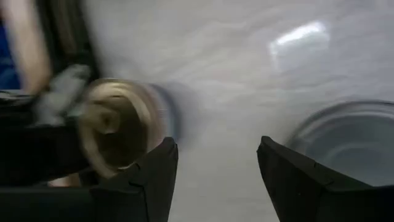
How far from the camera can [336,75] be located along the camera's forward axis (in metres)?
0.134

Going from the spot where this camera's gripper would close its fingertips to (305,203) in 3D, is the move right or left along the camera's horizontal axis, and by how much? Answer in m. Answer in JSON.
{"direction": "right", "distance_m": 0.025}

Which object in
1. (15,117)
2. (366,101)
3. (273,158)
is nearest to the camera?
(273,158)

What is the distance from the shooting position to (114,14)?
22.7cm

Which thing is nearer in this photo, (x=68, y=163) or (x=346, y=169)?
(x=346, y=169)

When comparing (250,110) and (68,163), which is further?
(68,163)

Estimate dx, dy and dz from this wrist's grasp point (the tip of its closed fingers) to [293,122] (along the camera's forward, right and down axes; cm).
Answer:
(4.2, 6.2, -1.1)

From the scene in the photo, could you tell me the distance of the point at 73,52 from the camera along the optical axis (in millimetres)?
228

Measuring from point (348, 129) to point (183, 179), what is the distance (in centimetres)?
15.0

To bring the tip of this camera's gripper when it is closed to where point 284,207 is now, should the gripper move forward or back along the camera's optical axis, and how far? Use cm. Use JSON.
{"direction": "back", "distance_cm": 3.1}

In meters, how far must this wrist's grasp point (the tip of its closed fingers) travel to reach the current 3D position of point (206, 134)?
0.079

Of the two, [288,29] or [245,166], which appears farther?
[245,166]

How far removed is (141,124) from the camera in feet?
0.534

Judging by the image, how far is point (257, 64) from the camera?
15.8cm

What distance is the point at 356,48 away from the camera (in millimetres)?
127

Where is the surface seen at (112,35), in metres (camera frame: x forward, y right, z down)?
(0.231, -0.100, -0.090)

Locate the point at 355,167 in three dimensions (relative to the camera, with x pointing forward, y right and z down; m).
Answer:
(0.135, 0.108, 0.038)

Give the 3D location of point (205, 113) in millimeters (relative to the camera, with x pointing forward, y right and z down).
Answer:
(186, 6, 1)

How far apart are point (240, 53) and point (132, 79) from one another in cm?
12.5

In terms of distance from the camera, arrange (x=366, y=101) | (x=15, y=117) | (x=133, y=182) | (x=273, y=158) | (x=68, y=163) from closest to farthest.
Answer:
(x=133, y=182)
(x=273, y=158)
(x=366, y=101)
(x=15, y=117)
(x=68, y=163)

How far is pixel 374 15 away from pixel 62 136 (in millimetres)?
261

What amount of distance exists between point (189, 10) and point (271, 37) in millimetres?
79

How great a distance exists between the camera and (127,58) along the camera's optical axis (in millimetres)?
224

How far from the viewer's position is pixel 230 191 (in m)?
0.184

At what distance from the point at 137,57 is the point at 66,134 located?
10.5 cm

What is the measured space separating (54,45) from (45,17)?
0.035m

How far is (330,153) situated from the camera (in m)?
0.141
